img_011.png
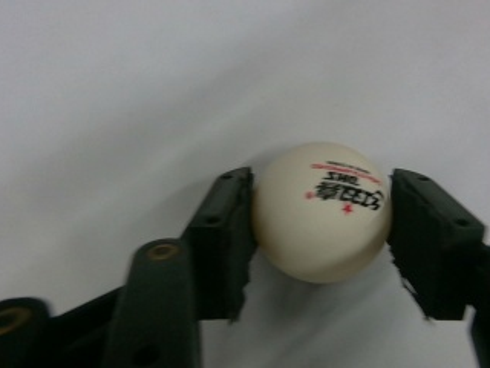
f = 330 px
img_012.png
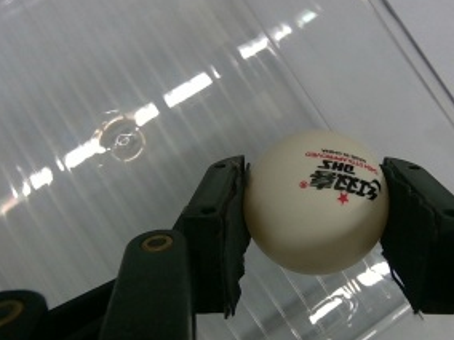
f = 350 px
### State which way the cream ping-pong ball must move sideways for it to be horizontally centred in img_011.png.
left

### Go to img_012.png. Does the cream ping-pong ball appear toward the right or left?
right

